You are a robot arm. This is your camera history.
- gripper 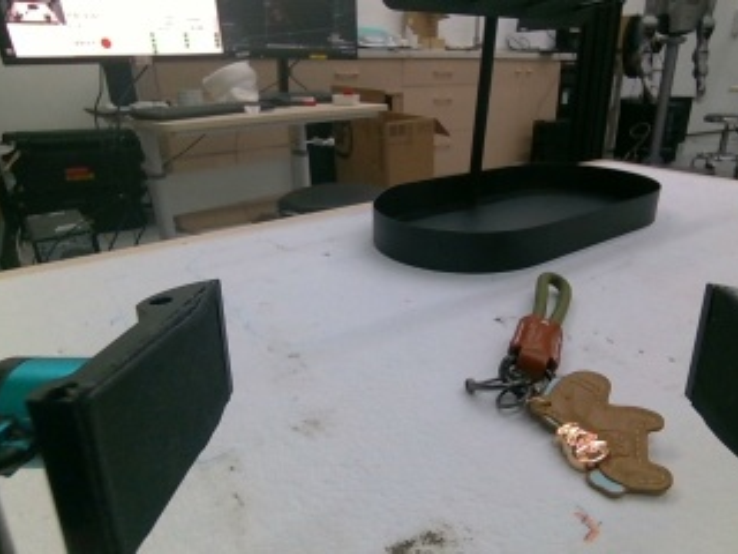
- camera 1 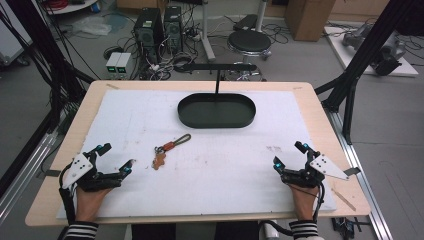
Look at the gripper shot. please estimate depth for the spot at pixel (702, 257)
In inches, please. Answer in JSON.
{"result_in": 14.0}
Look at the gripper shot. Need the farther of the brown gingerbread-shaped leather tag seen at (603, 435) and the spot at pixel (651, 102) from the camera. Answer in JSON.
{"result": "spot at pixel (651, 102)"}
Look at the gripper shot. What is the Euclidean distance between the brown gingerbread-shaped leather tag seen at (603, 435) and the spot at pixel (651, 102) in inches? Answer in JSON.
{"result_in": 163.7}
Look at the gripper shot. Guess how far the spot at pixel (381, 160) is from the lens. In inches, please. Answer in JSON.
{"result_in": 88.0}
